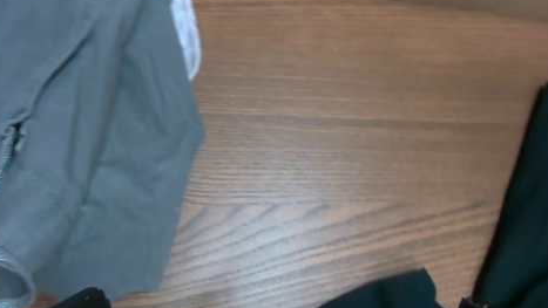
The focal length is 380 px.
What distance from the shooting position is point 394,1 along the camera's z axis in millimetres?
475

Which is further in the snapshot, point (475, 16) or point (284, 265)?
point (475, 16)

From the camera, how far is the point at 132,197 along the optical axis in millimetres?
261

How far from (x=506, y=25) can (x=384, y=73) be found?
0.217m

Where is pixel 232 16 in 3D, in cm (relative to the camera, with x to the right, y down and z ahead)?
(-4.3, -14.5, 41.3)

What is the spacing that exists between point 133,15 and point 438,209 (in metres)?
0.334

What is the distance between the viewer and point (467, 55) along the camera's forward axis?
1.557 feet

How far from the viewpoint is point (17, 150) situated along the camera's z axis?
0.210m

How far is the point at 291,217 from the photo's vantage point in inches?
13.99

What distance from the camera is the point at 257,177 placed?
0.360m

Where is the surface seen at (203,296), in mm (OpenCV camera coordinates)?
(-59, 120, 315)

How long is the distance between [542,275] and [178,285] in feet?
1.244

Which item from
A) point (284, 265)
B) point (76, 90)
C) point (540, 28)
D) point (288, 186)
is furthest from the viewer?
point (540, 28)

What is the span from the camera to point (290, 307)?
328mm

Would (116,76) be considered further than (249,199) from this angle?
No

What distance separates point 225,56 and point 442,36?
0.275 m

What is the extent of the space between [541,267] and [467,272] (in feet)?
0.308

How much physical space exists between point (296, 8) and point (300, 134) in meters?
0.151

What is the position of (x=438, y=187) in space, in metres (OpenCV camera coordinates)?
(0.177, 0.037, 0.403)

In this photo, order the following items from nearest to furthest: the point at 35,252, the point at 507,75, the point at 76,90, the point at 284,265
the point at 35,252, the point at 76,90, the point at 284,265, the point at 507,75

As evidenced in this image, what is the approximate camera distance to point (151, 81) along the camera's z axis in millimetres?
270

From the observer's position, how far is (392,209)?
38.2cm

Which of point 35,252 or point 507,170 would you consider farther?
point 507,170
